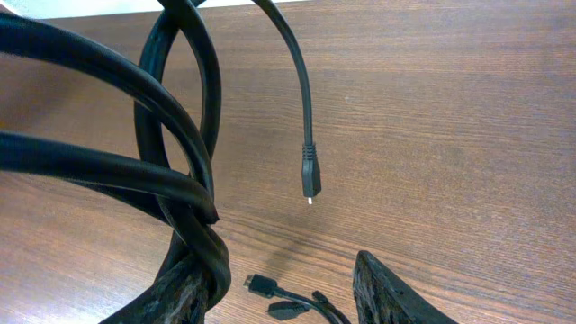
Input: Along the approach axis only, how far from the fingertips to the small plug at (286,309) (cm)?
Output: 14.4
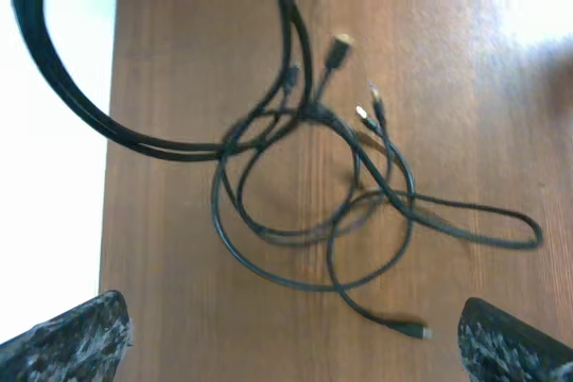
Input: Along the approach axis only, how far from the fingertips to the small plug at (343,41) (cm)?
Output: 42.2
